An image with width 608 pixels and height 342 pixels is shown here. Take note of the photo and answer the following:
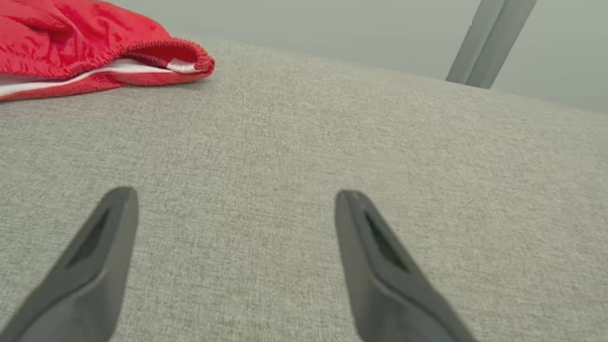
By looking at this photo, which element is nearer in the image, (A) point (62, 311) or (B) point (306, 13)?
(A) point (62, 311)

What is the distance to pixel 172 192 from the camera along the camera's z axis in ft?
0.778

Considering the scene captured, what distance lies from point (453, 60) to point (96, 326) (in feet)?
2.466

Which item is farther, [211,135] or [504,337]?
[211,135]

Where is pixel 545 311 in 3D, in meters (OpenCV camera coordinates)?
(0.107, 0.063, 0.238)

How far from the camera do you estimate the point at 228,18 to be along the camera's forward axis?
0.709 metres

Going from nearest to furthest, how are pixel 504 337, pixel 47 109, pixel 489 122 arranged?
pixel 504 337 < pixel 47 109 < pixel 489 122

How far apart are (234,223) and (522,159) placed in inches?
8.24

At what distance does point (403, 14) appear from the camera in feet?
2.351

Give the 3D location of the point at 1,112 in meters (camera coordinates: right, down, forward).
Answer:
(-0.173, -0.034, 0.256)

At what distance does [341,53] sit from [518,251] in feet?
1.731

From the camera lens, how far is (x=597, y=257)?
278 millimetres

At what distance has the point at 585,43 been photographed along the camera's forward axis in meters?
0.757

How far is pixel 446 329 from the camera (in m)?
0.077

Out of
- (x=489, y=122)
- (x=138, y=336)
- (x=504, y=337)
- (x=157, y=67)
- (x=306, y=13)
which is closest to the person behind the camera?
(x=138, y=336)

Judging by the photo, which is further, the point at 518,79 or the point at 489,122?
the point at 518,79

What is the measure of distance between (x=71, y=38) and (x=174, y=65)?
7.0cm

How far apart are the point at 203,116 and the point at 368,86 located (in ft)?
0.501

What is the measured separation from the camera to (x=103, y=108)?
281 millimetres

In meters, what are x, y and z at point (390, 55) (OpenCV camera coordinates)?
(0.123, -0.168, 0.750)

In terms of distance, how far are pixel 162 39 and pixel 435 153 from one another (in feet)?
0.607

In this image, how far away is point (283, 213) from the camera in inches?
9.65

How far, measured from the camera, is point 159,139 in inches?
10.55
